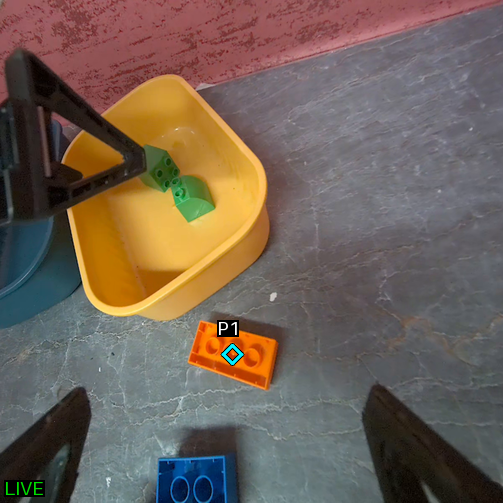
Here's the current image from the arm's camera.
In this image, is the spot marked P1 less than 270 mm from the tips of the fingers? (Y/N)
Y

